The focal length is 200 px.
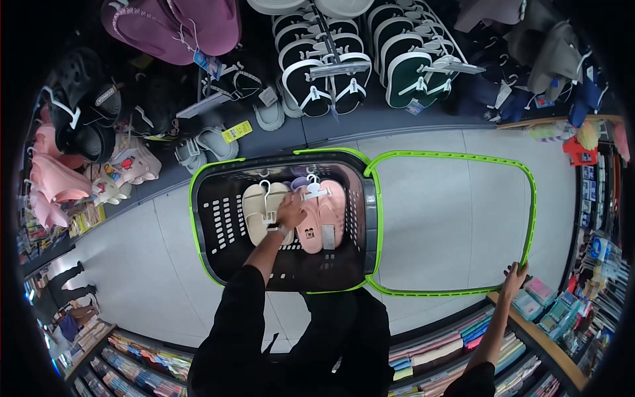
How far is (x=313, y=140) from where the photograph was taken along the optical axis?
745mm

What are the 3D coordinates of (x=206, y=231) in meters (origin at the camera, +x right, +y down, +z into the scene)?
(-0.365, 0.060, 0.535)

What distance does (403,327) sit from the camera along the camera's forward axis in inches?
41.52

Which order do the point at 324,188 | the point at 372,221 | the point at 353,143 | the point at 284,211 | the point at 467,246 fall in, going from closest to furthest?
the point at 372,221 < the point at 284,211 < the point at 324,188 < the point at 353,143 < the point at 467,246

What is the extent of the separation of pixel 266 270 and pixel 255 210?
0.356 metres

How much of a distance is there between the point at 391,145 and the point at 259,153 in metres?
0.592

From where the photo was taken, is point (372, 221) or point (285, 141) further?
point (285, 141)

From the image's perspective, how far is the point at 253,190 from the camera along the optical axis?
742 mm

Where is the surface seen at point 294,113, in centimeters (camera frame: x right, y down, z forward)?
(-12.1, -36.5, 68.4)

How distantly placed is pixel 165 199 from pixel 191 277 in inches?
20.16

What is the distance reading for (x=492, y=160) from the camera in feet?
1.143

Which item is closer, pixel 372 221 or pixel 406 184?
pixel 372 221

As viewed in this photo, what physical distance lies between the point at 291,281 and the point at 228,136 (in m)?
0.597

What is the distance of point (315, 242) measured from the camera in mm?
695

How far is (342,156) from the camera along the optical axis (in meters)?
0.464

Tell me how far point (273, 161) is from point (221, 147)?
1.174 feet

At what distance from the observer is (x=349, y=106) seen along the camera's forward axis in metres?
0.543

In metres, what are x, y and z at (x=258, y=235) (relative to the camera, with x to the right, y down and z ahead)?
(-0.265, 0.092, 0.743)

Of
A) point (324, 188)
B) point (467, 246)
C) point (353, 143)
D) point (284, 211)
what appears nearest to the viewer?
point (284, 211)

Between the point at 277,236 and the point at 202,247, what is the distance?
0.257 m

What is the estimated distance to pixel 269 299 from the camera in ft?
3.341

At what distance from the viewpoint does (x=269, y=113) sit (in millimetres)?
654
